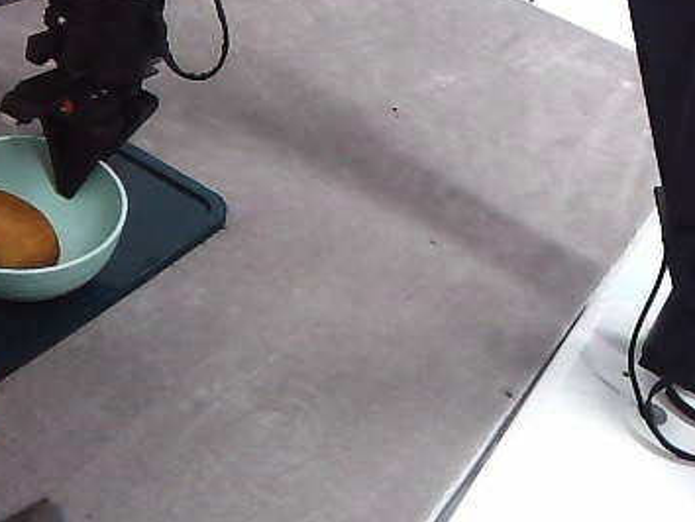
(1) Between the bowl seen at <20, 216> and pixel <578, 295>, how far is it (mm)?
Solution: Straight line: 412 mm.
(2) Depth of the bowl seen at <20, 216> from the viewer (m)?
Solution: 0.572 m, roughly.
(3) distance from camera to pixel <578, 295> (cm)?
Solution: I'd estimate 70.2 cm.
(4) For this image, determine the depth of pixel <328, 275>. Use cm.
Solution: Estimated at 66.1 cm.
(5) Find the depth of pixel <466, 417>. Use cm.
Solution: Maybe 57.9 cm.
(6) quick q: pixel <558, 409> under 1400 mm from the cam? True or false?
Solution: true
